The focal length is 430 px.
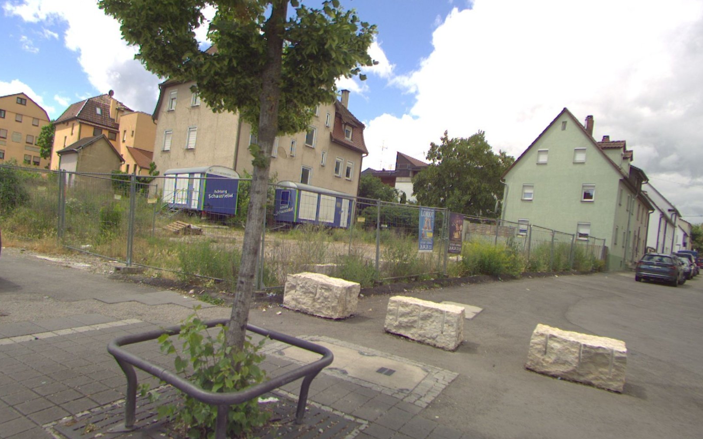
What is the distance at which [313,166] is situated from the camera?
32.6 m

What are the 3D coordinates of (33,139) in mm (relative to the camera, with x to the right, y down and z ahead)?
(-52748, -12784, 68866)

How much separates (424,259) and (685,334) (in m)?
5.95

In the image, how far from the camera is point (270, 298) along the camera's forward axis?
7.06 meters

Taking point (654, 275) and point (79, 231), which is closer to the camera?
point (79, 231)

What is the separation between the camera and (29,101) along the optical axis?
223ft

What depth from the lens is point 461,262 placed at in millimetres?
13531

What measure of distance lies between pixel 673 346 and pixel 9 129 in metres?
85.6

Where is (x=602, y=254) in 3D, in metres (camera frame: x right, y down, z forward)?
(15.70, 2.15, 27.48)

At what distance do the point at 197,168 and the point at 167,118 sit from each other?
34.9 feet

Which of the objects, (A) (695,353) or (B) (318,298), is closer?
(B) (318,298)

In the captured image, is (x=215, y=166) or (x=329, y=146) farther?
(x=329, y=146)

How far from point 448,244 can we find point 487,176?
31276mm

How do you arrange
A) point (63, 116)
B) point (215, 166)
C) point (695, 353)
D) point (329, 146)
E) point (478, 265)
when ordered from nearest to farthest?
point (695, 353)
point (478, 265)
point (215, 166)
point (329, 146)
point (63, 116)

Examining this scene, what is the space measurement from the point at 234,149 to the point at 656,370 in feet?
80.9

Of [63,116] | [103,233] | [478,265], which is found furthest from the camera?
[63,116]

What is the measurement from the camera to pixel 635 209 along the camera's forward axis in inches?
1340

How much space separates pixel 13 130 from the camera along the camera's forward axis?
66.3m

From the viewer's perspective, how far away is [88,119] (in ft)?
186

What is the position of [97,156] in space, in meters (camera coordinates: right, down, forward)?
(-20.86, -5.02, 34.35)

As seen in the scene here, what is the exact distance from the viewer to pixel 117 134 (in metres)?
58.5

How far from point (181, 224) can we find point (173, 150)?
14798 mm

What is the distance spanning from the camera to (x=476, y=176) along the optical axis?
43893mm
